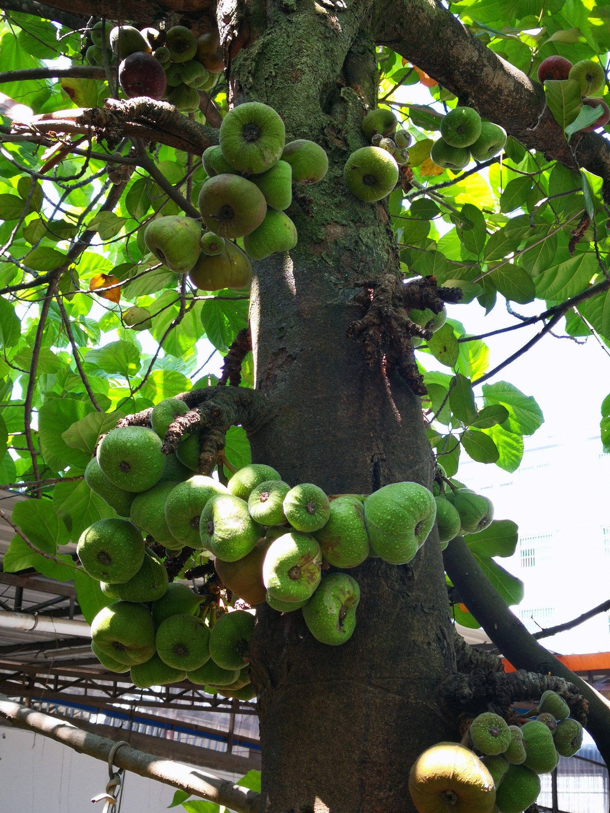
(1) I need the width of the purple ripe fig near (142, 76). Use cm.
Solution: roughly 3.8 centimetres
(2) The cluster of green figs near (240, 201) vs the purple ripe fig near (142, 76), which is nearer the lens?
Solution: the cluster of green figs
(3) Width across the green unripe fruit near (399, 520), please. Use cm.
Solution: roughly 4.5 centimetres
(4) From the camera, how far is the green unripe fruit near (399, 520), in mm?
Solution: roughly 560 millimetres
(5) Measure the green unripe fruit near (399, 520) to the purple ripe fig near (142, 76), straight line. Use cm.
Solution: roughly 46.5 centimetres
